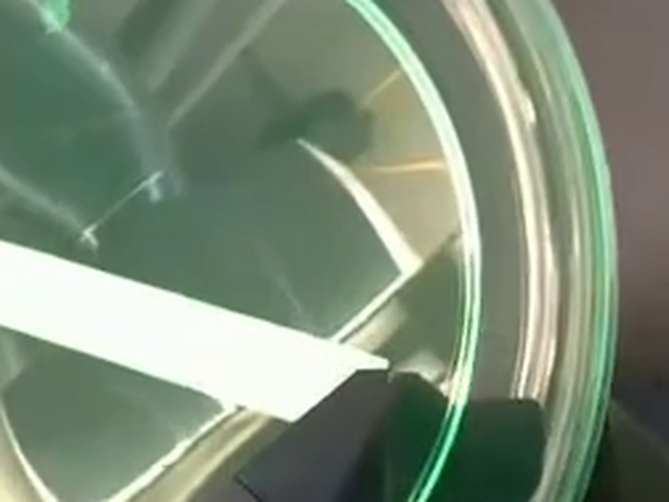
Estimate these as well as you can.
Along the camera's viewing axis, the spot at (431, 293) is 11.6 centimetres out.
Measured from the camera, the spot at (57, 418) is 13.2 centimetres away.
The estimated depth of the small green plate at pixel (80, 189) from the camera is 13.7 centimetres.
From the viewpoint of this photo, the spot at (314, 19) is 12.6 centimetres away.
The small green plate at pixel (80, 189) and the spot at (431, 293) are 5.8 centimetres apart.
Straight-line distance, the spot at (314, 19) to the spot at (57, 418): 7.1 centimetres.
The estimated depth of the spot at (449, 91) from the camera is 11.7 centimetres.
